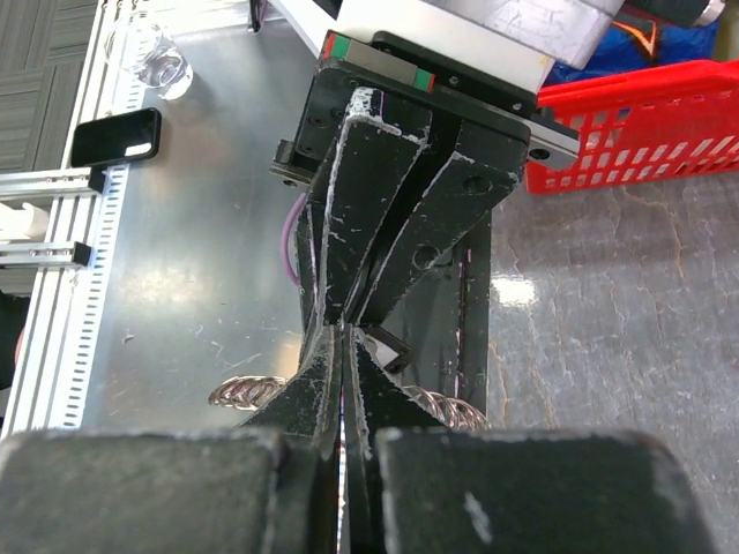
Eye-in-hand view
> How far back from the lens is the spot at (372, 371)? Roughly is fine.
4 in
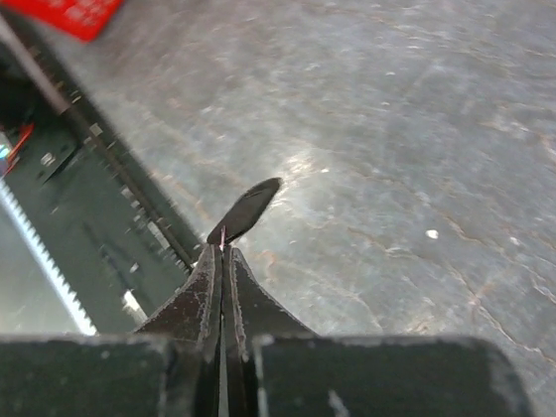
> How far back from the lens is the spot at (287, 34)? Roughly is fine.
15 in
